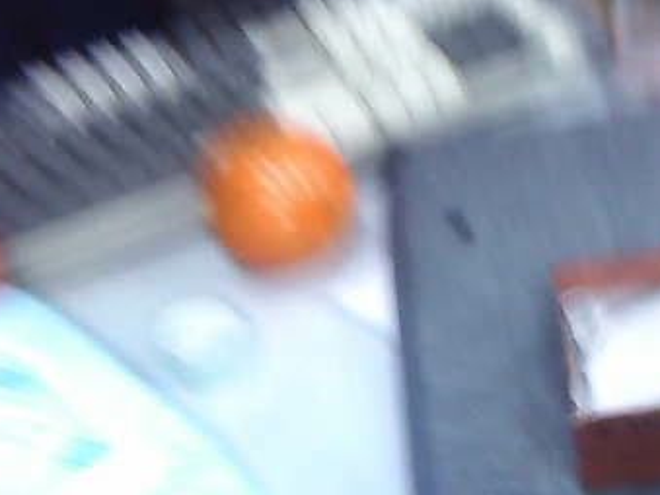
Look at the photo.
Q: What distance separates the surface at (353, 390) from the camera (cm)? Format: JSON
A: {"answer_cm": 40.3}
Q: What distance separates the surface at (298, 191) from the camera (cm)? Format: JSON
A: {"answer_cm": 43.9}
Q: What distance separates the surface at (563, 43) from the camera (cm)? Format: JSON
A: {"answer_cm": 53.9}
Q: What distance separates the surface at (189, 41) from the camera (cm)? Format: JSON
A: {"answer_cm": 58.2}
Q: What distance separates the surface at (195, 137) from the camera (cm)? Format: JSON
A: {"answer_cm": 51.8}
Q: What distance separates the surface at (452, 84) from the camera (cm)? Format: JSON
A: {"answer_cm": 52.9}
